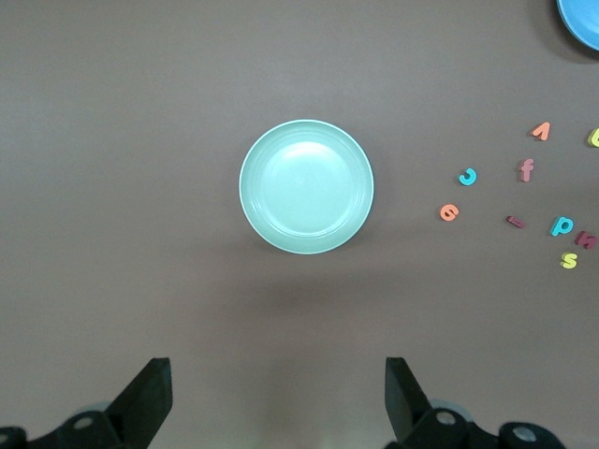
| depth reading for the spot at column 17, row 334 | 619 millimetres |
| depth of the spot at column 547, row 242 | 561 millimetres |
| less depth (the spot at column 254, row 400 vs the spot at column 125, row 50) | The spot at column 125, row 50 |
| real distance the spot at column 52, row 123 to the spot at column 354, row 237 | 493 millimetres |
| the spot at column 354, row 237 distance from lens | 569 millimetres |
